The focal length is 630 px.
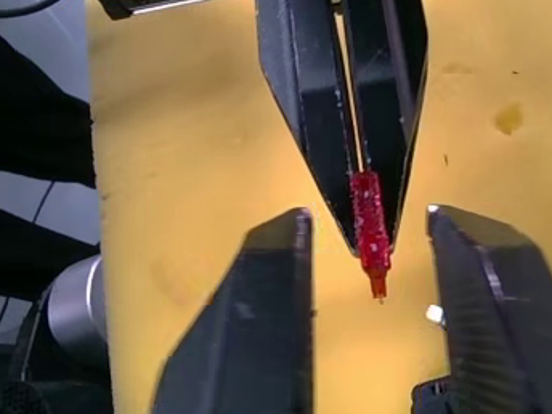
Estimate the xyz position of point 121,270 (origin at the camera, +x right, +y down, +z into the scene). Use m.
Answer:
(-0.068, 0.028, 0.287)

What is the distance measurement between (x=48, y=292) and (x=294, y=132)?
0.868 feet

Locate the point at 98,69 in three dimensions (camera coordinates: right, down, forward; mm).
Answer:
(-94, -73, 338)

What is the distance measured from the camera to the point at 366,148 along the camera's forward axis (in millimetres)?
118

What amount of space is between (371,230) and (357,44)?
0.038 meters

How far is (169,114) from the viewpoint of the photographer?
30.7 cm

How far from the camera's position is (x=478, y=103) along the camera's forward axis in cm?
24.7

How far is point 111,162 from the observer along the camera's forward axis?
31.0cm

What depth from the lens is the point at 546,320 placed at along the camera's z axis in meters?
0.067

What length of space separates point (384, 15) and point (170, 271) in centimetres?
17.7

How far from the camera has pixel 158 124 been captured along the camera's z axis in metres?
0.308

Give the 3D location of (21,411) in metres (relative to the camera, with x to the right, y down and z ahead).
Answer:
(-0.111, 0.089, 0.287)

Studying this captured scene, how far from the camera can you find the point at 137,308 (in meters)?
0.277

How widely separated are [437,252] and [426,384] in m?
0.110

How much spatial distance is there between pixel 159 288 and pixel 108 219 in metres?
0.048

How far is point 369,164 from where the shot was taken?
118 mm

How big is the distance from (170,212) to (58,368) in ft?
0.379

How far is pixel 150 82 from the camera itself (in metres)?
0.320
